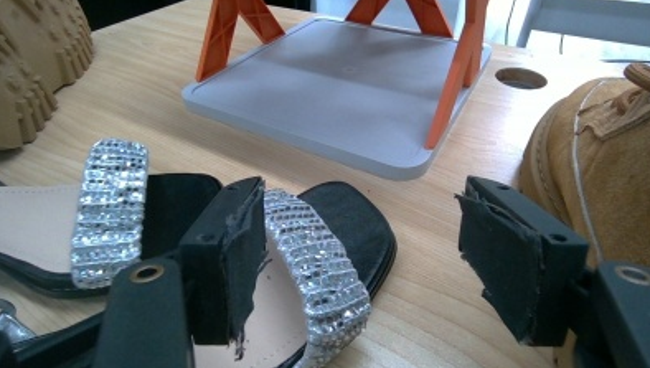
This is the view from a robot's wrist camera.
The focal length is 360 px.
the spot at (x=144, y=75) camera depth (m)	0.397
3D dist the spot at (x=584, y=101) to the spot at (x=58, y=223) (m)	0.319
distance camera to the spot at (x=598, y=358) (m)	0.059
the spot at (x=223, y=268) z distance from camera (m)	0.070
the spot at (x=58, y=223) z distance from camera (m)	0.216
